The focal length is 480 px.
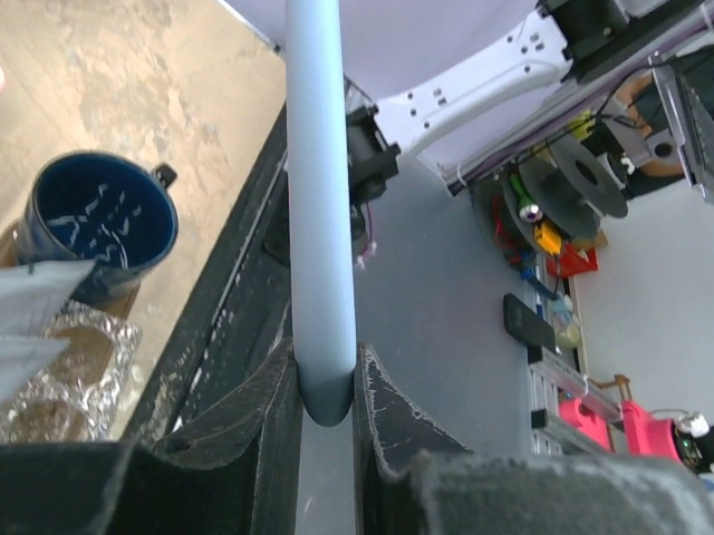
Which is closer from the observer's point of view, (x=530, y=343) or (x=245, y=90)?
(x=245, y=90)

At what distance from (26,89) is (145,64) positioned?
0.14 metres

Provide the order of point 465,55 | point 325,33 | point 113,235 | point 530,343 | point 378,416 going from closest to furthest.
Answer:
point 378,416 < point 325,33 < point 113,235 < point 465,55 < point 530,343

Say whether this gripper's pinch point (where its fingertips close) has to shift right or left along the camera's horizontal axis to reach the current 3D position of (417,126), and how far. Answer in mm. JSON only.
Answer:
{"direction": "right", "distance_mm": 68}

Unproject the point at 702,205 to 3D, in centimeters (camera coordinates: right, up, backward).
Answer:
(183.4, 32.9, -254.4)

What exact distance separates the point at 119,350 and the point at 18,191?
201 mm

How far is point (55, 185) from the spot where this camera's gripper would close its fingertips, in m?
0.26

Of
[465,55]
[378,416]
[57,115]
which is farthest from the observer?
[465,55]

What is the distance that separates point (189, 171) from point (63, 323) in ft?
0.90

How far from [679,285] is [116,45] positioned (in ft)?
8.80

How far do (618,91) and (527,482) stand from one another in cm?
85.7

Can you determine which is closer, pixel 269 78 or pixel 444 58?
pixel 269 78

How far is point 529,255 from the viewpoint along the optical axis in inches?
35.05

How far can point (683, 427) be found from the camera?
2.706 ft

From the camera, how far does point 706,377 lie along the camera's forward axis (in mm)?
2106

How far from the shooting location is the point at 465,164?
84.6 cm

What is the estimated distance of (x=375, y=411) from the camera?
0.288ft

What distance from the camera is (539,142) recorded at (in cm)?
77.9

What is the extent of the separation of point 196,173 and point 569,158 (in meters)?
0.62

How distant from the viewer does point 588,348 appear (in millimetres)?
2574

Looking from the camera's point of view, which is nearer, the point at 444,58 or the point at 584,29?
the point at 584,29

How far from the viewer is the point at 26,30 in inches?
17.57

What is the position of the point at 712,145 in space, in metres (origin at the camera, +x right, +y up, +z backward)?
(0.494, 0.170, -0.666)

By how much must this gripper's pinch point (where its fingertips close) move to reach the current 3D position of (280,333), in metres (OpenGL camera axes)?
(-0.070, -0.043, -0.345)

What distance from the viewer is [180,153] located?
0.51 m

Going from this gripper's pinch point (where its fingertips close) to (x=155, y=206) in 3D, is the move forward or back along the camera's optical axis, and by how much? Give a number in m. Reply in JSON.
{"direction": "forward", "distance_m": 0.199}

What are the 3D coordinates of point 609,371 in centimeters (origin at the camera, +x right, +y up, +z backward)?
(127.9, -52.8, -242.7)
